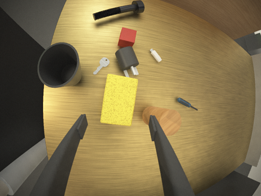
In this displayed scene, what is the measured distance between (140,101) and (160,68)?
0.093 m

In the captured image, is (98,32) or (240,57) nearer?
(98,32)

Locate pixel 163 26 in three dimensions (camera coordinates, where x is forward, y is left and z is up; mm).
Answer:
(271, -91, 197)

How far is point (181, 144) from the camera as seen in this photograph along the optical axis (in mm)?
284

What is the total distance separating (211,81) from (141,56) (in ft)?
0.803

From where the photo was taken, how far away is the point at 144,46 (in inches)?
10.16

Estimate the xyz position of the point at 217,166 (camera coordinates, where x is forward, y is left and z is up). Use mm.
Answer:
(340, -380, -298)

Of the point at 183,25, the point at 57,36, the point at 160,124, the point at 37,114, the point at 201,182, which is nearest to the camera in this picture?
the point at 160,124

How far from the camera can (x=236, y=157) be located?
386mm

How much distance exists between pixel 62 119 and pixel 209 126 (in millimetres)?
416

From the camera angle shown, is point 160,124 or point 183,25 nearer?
point 160,124

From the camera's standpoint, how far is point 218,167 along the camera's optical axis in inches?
13.43

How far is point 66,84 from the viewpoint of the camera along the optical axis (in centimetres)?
14.6

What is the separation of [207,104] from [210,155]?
20.1 centimetres

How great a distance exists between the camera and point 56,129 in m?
0.214

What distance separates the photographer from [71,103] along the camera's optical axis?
0.222 m

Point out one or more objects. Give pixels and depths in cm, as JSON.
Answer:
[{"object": "cylinder", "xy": [164, 119], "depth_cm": 17.7}, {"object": "sponge", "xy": [119, 100], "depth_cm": 21.0}, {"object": "block", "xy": [126, 37], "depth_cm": 21.6}, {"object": "key", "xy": [102, 64], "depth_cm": 23.4}, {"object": "plug", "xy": [127, 60], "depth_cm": 21.3}, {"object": "cup", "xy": [59, 66], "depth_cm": 19.7}]

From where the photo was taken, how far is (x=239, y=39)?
1.384m
